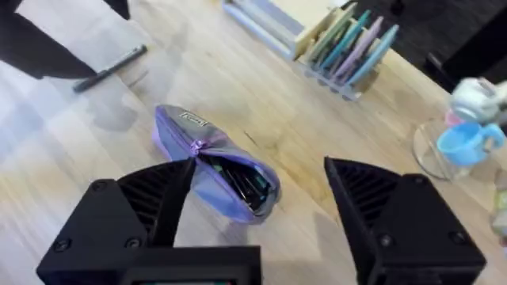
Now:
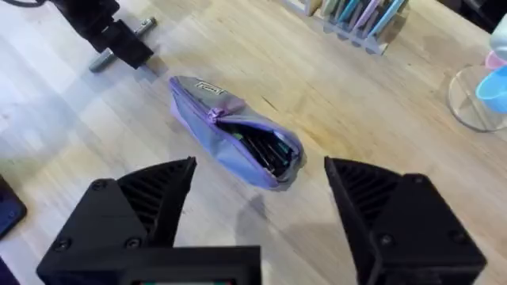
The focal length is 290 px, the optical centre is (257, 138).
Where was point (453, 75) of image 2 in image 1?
[417, 127]
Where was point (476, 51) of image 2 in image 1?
[438, 107]
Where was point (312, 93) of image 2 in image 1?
[291, 132]
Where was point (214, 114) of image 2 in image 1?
[197, 146]
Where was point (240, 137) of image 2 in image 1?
[220, 169]
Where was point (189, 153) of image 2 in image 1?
hidden
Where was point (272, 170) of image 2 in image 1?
[249, 203]
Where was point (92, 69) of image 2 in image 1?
[75, 88]
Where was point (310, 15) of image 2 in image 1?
[294, 60]
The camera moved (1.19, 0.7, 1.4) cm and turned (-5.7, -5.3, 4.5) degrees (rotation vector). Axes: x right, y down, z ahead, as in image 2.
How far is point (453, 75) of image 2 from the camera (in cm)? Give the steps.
Same point in image 1: (417, 127)
Lens distortion: small
Without the rotation = (417, 127) rotated by (5.7, 5.3, -4.5) degrees = (453, 82)
Disparity in y = 82 - 75 = 7 px, too small to triangulate
Depth ~ 44.7 cm
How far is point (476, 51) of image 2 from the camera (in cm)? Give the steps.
Same point in image 1: (438, 107)
Lens distortion: small
Without the rotation = (438, 107) rotated by (5.7, 5.3, -4.5) degrees = (477, 58)
Disparity in y = 58 - 51 = 7 px, too small to triangulate
Depth ~ 45.3 cm
